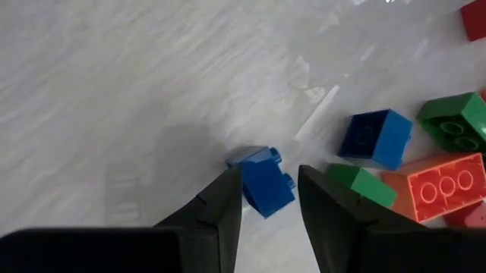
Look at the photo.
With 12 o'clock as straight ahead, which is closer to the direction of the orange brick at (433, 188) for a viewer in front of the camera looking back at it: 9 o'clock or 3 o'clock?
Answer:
9 o'clock
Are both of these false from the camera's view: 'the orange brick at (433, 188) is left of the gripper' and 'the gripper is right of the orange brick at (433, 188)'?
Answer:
yes
